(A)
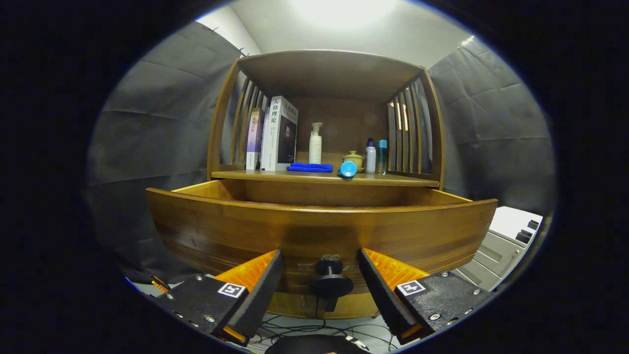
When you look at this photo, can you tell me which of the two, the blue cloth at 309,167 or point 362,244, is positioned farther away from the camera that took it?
Of the blue cloth at 309,167 and point 362,244, the more distant from the viewpoint is the blue cloth at 309,167.
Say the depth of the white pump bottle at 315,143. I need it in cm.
Looking through the camera, the white pump bottle at 315,143 is about 54.5 cm away.
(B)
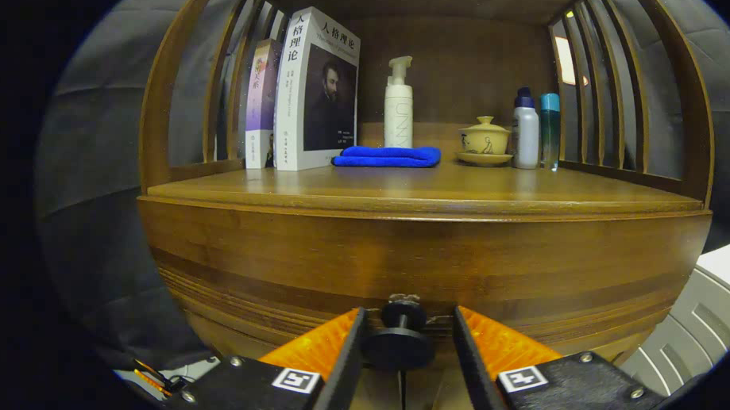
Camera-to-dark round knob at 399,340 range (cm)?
As far as I can tell, the dark round knob at 399,340 is 10.9 cm from the camera.
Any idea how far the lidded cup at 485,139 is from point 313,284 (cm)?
The estimated distance from point 313,284 to the lidded cup at 485,139 is 30.5 cm.
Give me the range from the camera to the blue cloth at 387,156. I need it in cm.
Seen from the camera, the blue cloth at 387,156 lies at a depth of 34.1 cm.
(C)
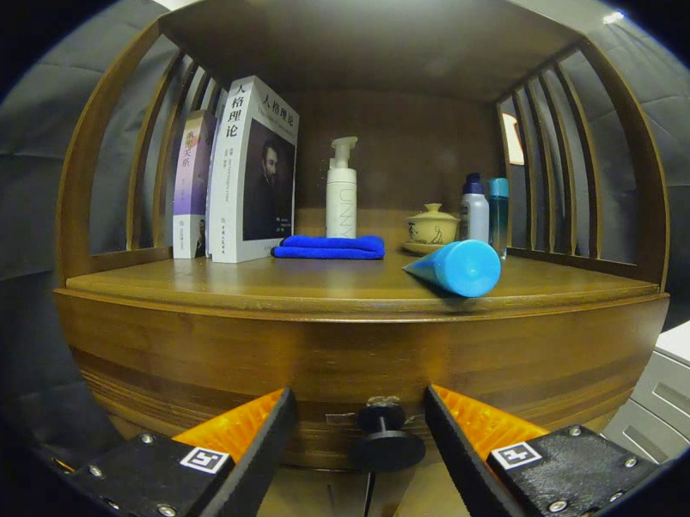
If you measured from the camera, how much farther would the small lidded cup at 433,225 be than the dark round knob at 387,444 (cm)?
Taking the dark round knob at 387,444 as the reference, the small lidded cup at 433,225 is farther away by 26.3 cm.
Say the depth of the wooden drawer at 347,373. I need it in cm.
The wooden drawer at 347,373 appears at a camera distance of 13.4 cm.
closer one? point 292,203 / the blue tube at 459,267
Of point 292,203 and the blue tube at 459,267, the one in front from the camera's view is the blue tube at 459,267.
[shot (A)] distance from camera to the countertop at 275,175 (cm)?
The z-distance from the camera to the countertop at 275,175 is 31.3 cm.
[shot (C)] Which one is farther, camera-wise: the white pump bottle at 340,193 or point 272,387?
Seen from the camera, of the white pump bottle at 340,193 and point 272,387 the further one is the white pump bottle at 340,193.
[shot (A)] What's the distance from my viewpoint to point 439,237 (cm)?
The z-distance from the camera to point 439,237 is 14.2 cm.
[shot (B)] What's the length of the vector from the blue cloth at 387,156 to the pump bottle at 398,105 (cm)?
Going straight from the blue cloth at 387,156 to the pump bottle at 398,105 covers 10.1 cm.
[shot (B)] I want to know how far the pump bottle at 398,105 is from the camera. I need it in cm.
Seen from the camera, the pump bottle at 398,105 lies at a depth of 36.3 cm.
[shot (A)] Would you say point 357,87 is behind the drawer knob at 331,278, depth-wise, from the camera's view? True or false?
true
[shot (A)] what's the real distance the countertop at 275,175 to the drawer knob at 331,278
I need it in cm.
A string stretched from the countertop at 275,175 to the drawer knob at 331,278 would measure 25.1 cm.
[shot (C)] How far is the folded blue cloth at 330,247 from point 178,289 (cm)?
The actual distance between the folded blue cloth at 330,247 and point 178,289 is close to 21.8 cm.
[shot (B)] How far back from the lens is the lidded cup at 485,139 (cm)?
The range from the camera to the lidded cup at 485,139 is 32.2 cm.
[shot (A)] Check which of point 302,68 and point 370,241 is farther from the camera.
Looking at point 302,68 and point 370,241, the one further back is point 302,68.
